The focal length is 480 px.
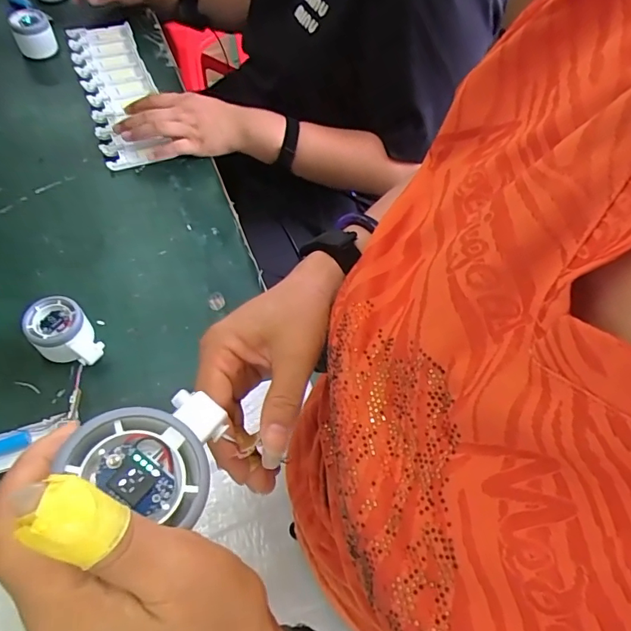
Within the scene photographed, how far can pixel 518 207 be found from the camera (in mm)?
190

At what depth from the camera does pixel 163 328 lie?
1.844ft

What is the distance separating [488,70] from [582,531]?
0.20 meters

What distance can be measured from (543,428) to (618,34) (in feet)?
0.53

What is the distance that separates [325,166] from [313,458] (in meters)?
0.50

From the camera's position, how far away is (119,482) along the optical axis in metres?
0.18

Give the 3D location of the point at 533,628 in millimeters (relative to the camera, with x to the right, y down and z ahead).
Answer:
(71, 102, 155)

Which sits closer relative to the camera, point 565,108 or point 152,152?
point 565,108

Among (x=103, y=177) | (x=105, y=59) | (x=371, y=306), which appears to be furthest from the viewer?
(x=105, y=59)

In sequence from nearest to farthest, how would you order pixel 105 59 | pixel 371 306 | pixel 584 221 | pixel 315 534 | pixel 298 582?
1. pixel 584 221
2. pixel 371 306
3. pixel 315 534
4. pixel 298 582
5. pixel 105 59

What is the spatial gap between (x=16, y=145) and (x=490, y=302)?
739 millimetres

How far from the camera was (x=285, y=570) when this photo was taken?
438mm

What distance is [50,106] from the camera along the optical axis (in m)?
0.73

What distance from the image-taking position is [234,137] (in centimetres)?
69.9

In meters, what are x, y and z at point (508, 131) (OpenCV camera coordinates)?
(0.094, -0.090, 0.232)

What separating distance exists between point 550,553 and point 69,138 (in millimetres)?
774

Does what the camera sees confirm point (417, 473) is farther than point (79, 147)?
No

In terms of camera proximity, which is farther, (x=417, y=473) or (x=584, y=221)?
(x=417, y=473)

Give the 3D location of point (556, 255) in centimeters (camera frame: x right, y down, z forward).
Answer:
(9.2, -2.3, 18.1)

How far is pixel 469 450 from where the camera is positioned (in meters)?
0.19

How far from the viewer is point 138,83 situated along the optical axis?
0.76m

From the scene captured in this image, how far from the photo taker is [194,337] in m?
0.56

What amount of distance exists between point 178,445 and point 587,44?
24.4 cm
